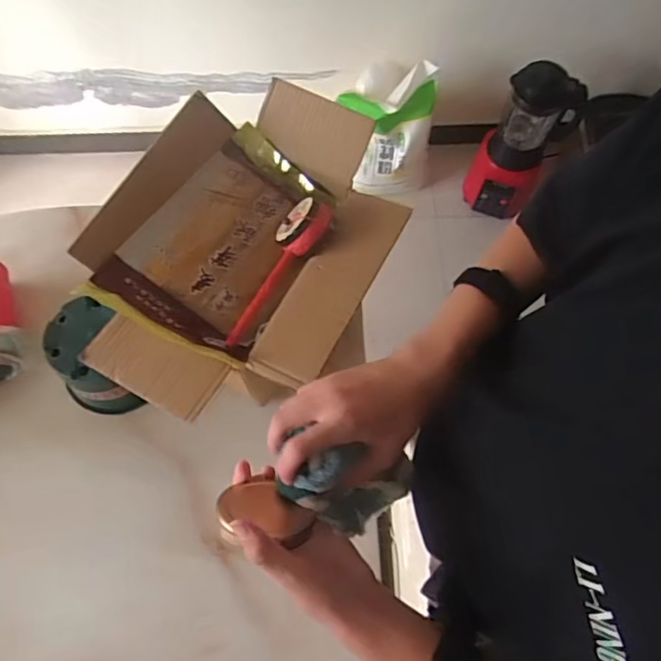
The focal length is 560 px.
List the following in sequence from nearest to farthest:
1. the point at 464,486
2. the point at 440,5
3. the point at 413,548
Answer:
the point at 464,486, the point at 413,548, the point at 440,5

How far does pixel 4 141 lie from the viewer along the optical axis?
180.5 centimetres

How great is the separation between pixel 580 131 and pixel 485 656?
1483 mm

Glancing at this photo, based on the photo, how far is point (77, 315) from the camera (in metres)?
0.684

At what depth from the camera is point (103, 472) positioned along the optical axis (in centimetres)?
71.7

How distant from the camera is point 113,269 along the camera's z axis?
0.600 meters

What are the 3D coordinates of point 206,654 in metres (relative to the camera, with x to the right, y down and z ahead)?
(-0.143, 0.375, 0.646)

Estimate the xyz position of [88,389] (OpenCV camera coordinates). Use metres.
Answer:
(-0.295, 0.072, 0.679)

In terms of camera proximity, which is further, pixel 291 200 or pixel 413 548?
pixel 291 200

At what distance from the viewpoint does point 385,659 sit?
40.6 centimetres

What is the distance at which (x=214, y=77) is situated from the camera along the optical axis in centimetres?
165.3

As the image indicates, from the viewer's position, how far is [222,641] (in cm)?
65.1

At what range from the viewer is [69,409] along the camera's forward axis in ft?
2.400

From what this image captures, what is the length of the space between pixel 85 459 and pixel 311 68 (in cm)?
133.9

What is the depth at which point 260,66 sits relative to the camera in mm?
1618

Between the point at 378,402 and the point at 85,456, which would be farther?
the point at 85,456

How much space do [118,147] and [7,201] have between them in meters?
0.388

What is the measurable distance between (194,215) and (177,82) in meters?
1.239

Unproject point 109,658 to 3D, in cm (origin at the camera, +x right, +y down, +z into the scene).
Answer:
(-25.6, 38.0, 64.5)

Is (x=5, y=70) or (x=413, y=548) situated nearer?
(x=413, y=548)

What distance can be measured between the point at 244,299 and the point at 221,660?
0.416 meters

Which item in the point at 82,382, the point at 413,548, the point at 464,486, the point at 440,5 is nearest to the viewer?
the point at 464,486

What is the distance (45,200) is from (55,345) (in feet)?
4.496
